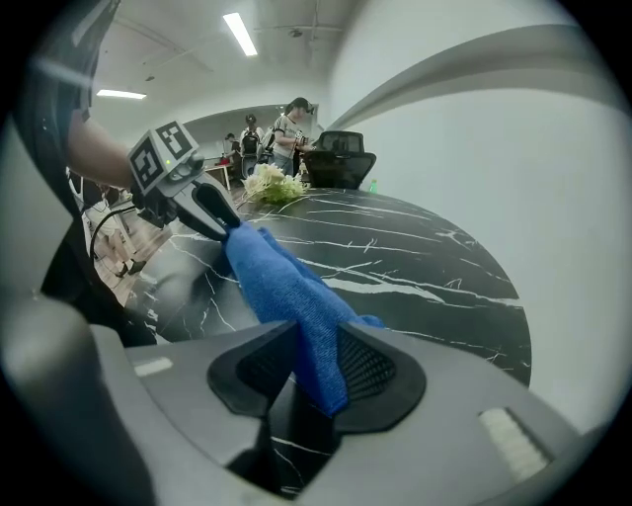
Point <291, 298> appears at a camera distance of 13.0 cm.
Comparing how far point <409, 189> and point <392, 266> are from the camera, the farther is point <409, 189>.
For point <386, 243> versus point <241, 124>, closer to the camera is point <386, 243>.
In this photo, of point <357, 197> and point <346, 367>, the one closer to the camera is point <346, 367>.
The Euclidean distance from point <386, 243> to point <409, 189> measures 98.7 cm.
